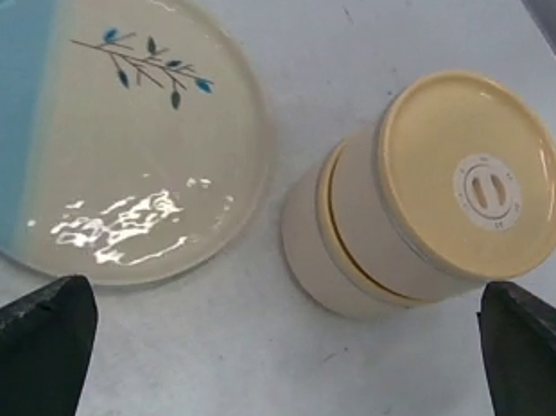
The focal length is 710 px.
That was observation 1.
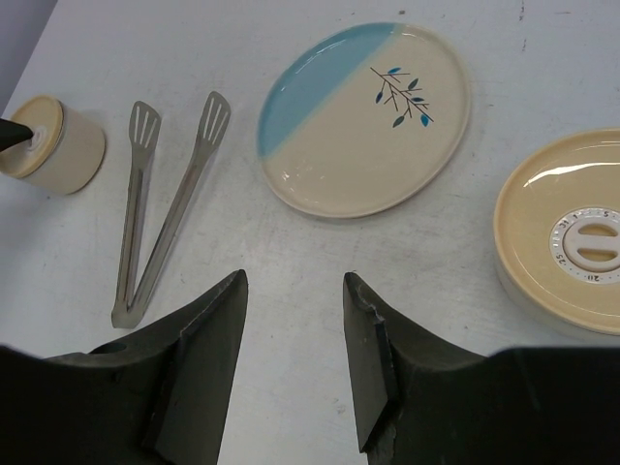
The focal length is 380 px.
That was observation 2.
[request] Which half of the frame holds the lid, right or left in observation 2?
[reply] Left.
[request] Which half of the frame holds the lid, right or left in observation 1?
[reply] Right.
